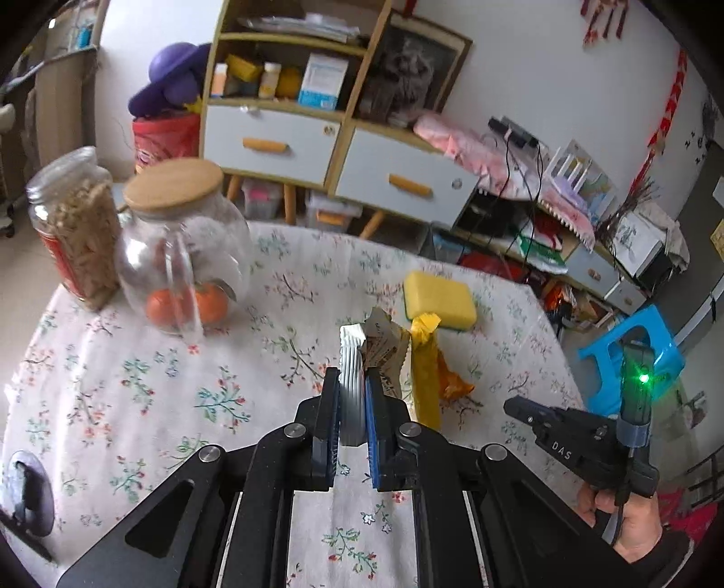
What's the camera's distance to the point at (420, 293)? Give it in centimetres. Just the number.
31.1
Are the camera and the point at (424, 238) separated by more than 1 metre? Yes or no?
no
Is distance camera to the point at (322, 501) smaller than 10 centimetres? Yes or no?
no
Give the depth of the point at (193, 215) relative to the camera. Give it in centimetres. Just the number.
16.9
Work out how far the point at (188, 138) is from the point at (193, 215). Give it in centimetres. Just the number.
71.1
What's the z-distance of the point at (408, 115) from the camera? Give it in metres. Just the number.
0.682
